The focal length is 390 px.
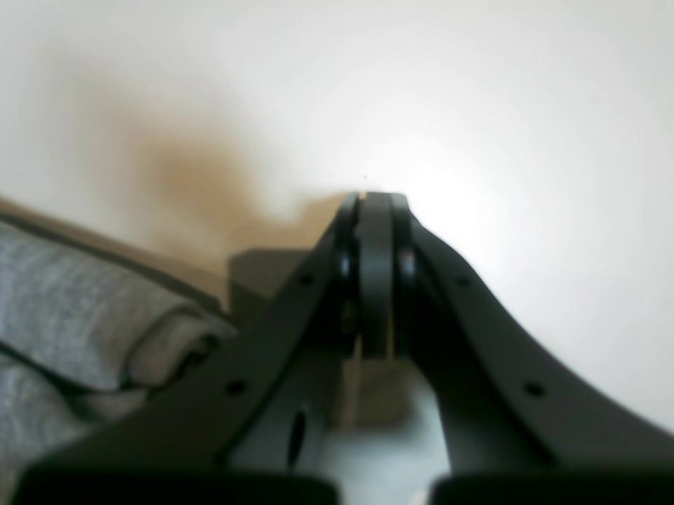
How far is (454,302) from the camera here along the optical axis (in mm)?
73

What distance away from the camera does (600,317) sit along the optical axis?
11.3cm

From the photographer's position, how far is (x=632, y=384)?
0.116 meters

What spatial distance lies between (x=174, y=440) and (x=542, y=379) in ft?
0.171

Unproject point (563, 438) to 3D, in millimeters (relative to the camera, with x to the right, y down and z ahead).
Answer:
(29, 24, 46)

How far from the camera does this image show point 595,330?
0.372ft

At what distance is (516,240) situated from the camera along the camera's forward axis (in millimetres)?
111

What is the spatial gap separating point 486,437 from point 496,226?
67mm

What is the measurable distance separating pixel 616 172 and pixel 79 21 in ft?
0.501

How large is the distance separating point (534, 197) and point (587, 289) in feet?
0.112

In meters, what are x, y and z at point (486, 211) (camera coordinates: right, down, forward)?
(0.044, -0.012, 0.110)

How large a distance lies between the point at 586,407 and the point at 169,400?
6.0 centimetres

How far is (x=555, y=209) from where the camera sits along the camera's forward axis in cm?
10.9

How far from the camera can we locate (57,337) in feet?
0.336

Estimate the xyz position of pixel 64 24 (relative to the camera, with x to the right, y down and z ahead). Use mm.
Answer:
(-68, -58, 105)

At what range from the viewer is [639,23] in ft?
0.324

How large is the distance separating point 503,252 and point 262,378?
8.2cm

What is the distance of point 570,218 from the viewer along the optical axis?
10.9 cm
